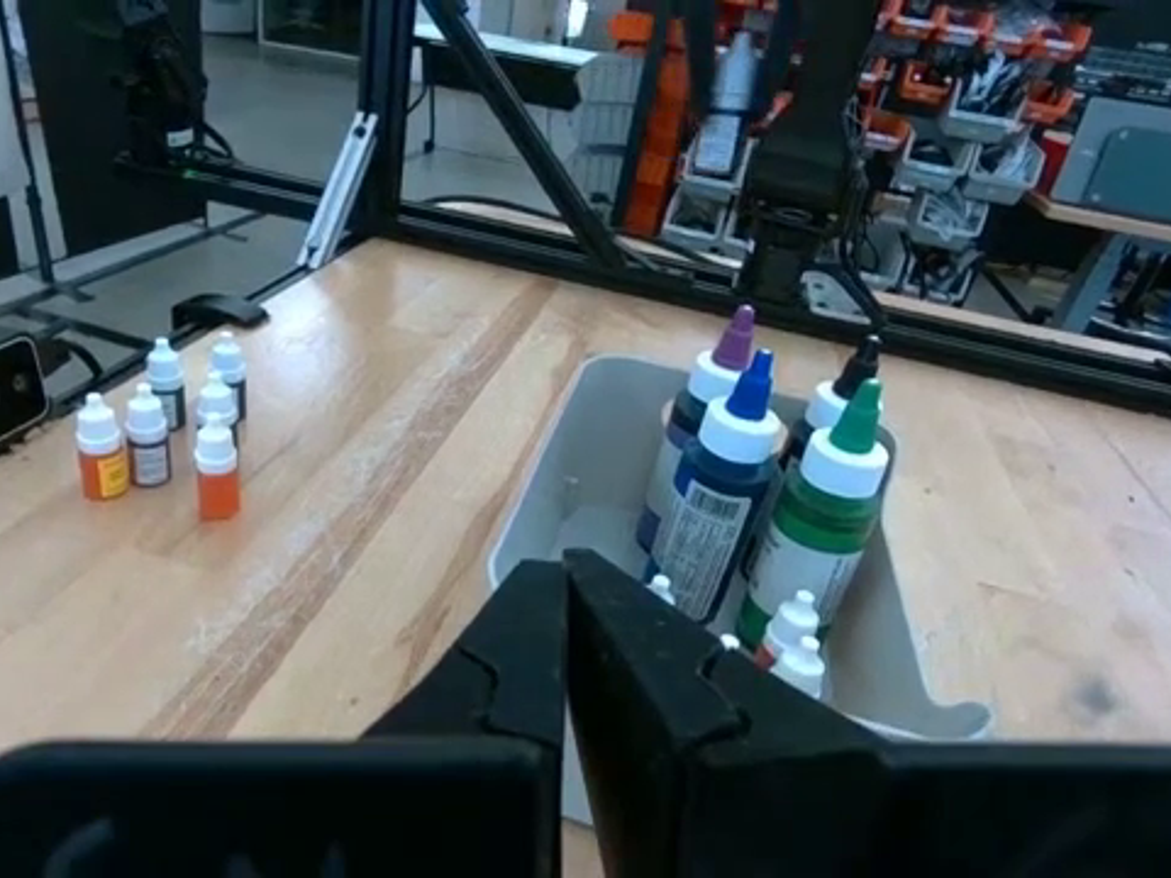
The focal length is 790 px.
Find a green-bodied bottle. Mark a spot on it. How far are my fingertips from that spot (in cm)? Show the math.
Where the fingertips would meet: at (561, 577), depth: about 10.9 cm
Green-bodied bottle: at (830, 503), depth: about 28.4 cm
Forward = object depth - fingertip depth = 28.4 - 10.9 = 17.5 cm
Right of the fingertips: about 11.4 cm
Down from the fingertips: about 0.3 cm
Distance = sqrt(forward^2 + right^2 + down^2) = sqrt(17.5^2 + 11.4^2 + 0.3^2) = 20.9 cm
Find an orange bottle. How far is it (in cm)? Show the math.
Pixel: (218, 442)
Edge pixels: (213, 413), (220, 517)
Apparent size = sqrt((220 - 213)^2 + (517 - 413)^2) = 104 px
True size: about 4.7 cm
Distance = focal length * true size / apparent size = 790 * 4.7 / 104 = 35.7 cm
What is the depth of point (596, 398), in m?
0.369
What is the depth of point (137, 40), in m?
0.702
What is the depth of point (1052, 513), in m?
0.458
